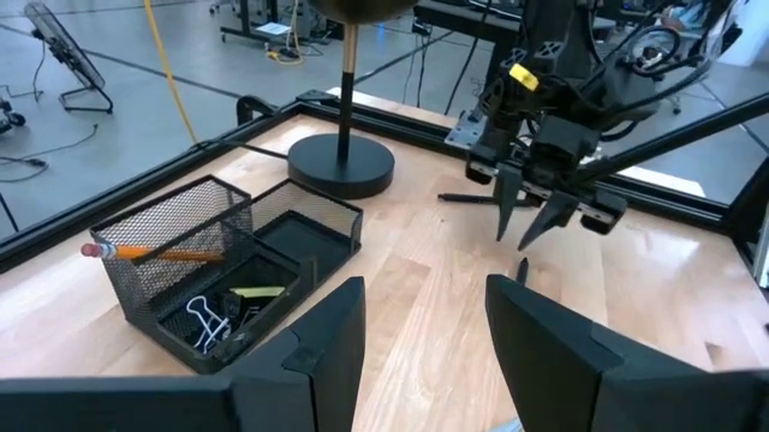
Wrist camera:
Question: If you covered the half of the photo that does show the part of the organizer near x=216, y=270, which half would stay visible, left or right?
Answer: right

Question: If a hand at the photo's centre reaches for the organizer near x=216, y=270, does it go right or left?
Answer: left

Question: With the camera's rightward direction counted as positive, is the sideways correction the gripper needs to line up with the binder clip near x=207, y=318 negative or positive?
Answer: negative

